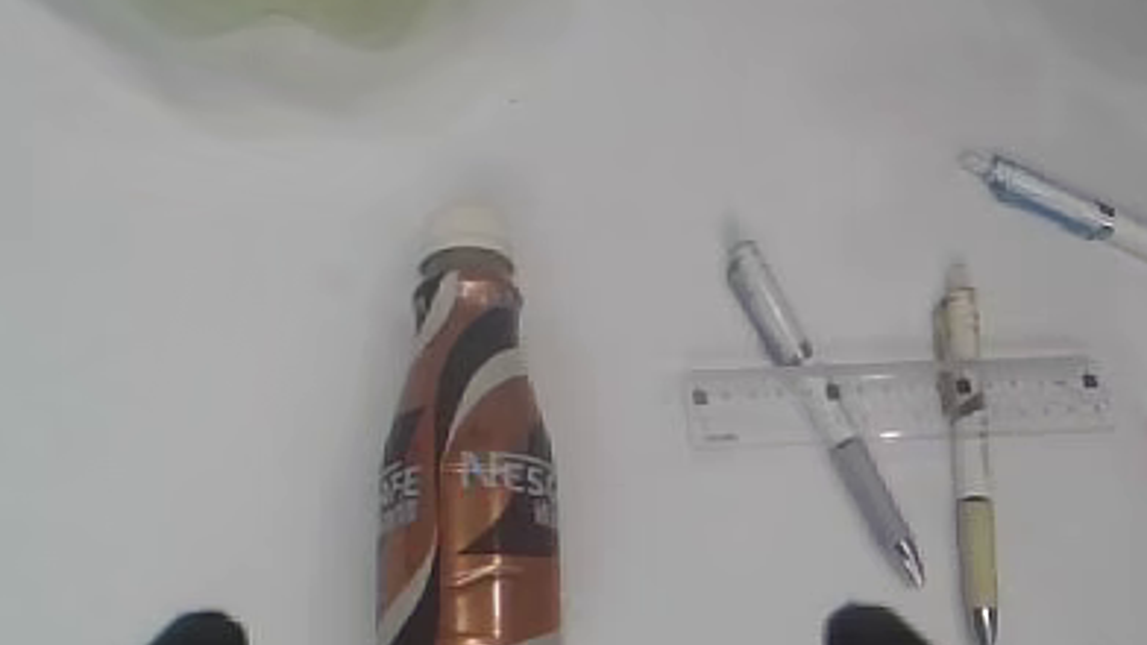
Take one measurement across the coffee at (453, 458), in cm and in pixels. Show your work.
Actual size ≈ 5.3 cm
Endpoints: (382, 458), (552, 458)
Size in the image = 552 - 382 = 170 px
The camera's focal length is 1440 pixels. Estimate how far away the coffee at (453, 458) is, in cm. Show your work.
Depth = focal length · actual size / size in the image = 1440 · 5.3 / 170 = 44.9 cm
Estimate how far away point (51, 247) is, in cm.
50.4
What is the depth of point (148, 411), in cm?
48.7
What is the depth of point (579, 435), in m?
0.51
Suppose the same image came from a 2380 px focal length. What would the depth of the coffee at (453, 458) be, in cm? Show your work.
Depth = focal length · actual size / size in the image = 2380 · 5.3 / 170 = 74.2 cm
